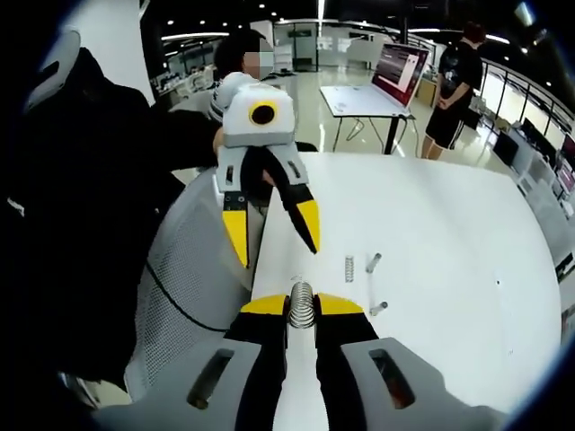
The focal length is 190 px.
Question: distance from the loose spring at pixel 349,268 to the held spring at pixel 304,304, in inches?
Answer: In the real scene, the loose spring at pixel 349,268 and the held spring at pixel 304,304 are separated by 10.3 inches, point to point.

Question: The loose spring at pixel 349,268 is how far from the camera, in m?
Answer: The range from the camera to the loose spring at pixel 349,268 is 0.338 metres.

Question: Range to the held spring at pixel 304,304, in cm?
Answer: The depth of the held spring at pixel 304,304 is 10.0 centimetres.

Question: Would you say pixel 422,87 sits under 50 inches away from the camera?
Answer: No.

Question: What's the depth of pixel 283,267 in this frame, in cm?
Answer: In camera coordinates, pixel 283,267 has a depth of 34.9 centimetres.

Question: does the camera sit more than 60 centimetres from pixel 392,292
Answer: No.

